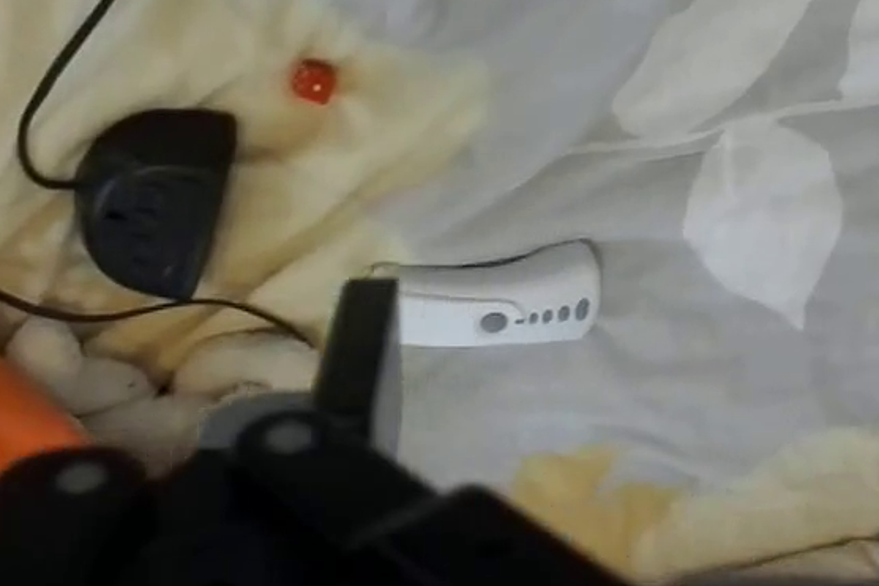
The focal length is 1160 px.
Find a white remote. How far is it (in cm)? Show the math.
Pixel: (527, 299)
Edge pixels: (492, 264), (504, 343)
Span in the image = sqrt((504 - 492)**2 + (343 - 264)**2) = 80 px
Real span ~ 4.7 cm
Distance = focal length * real span / span in the image = 1160 * 4.7 / 80 = 68.2 cm
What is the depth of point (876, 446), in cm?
80.4
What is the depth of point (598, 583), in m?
0.09
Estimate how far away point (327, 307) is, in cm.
63.3
